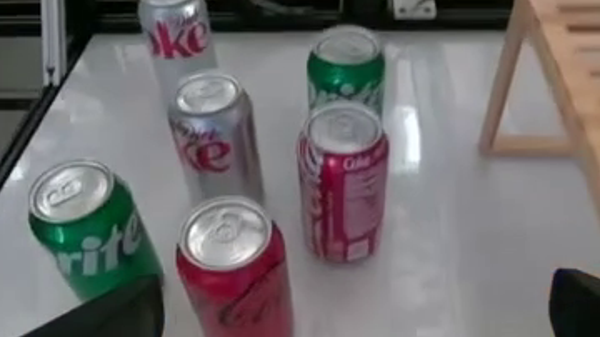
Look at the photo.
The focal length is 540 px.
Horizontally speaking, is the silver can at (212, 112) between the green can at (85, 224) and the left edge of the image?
No.

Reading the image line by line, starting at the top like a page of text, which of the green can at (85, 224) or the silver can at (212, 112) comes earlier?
The silver can.

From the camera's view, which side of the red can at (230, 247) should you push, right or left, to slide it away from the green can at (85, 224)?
Left.

